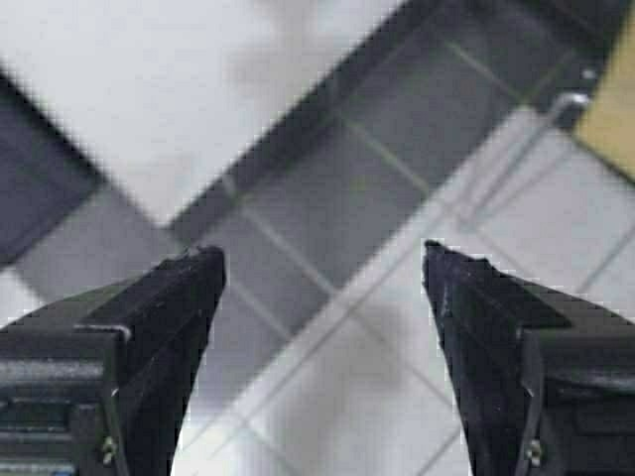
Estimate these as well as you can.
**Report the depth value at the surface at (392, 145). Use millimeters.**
The depth is 1260 mm.

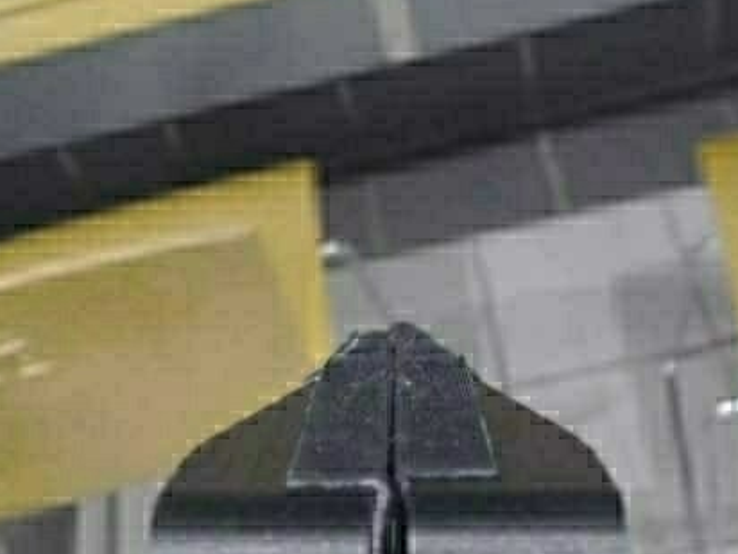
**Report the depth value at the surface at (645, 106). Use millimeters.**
The depth is 1740 mm.

